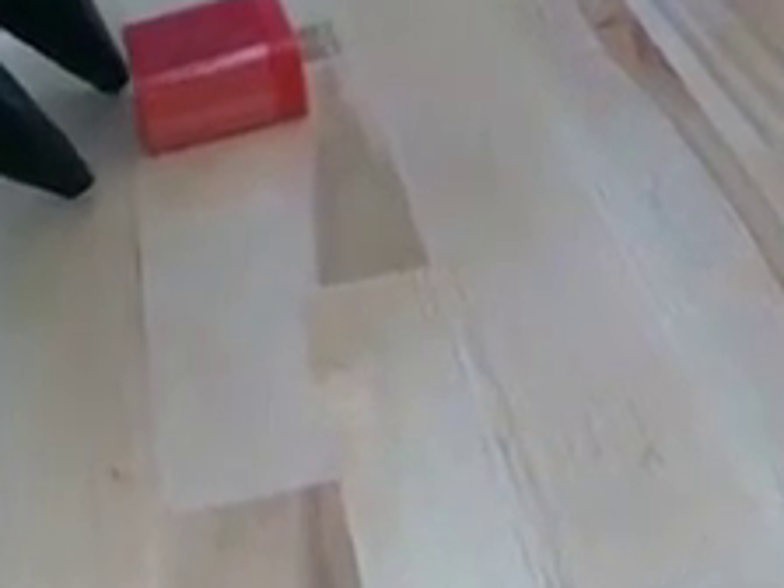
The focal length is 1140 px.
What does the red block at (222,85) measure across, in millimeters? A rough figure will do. 54 mm
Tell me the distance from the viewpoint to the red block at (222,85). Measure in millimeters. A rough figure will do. 368 mm
